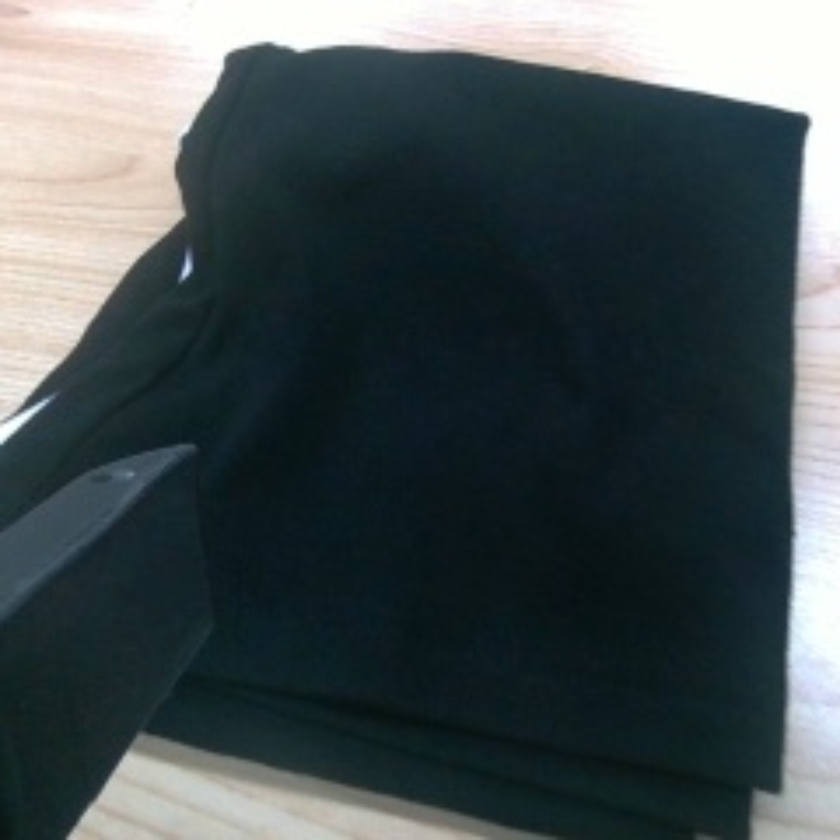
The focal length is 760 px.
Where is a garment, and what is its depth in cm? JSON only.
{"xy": [509, 400], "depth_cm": 16.3}
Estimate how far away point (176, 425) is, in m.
0.17
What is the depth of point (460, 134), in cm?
18.5
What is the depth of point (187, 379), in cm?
17.2
